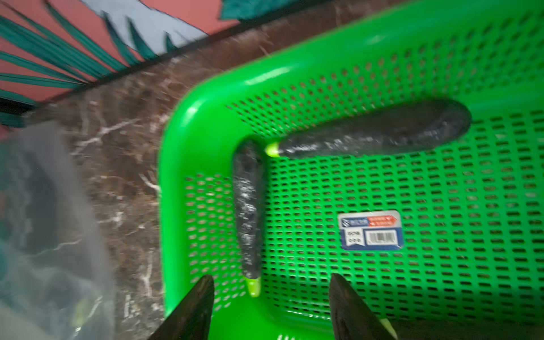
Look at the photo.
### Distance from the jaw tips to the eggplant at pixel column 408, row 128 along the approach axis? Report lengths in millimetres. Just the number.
90

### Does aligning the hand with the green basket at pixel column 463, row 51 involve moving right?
yes

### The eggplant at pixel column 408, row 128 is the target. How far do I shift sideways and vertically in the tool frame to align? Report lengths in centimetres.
right 11.0 and up 5.1

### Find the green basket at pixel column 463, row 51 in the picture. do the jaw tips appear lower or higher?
lower

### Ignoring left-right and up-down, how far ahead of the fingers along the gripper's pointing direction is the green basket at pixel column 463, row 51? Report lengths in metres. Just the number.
0.074

